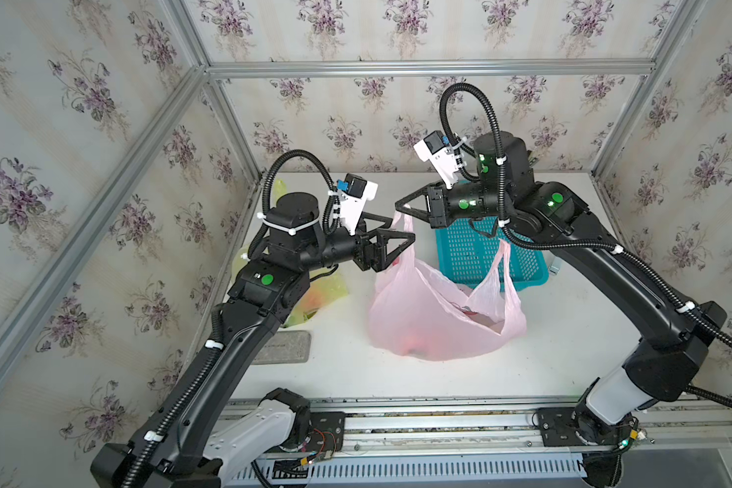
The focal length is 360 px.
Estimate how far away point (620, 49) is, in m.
0.954
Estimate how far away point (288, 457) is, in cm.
71.4
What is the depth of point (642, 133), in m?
1.053
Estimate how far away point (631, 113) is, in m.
1.067
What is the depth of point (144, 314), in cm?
76.1
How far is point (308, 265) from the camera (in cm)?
54.5
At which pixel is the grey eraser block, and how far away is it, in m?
(291, 346), 0.820 m
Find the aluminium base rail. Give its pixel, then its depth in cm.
(377, 428), 75.5 cm
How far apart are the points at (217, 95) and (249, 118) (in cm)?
11.6
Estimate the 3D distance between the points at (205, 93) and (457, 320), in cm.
88.1
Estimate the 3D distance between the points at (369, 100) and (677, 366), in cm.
93.2
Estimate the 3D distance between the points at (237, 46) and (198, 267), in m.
0.580
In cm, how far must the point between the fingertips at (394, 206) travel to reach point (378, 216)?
5.1
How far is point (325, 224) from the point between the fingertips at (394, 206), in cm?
12.7
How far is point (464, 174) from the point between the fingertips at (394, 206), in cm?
13.3
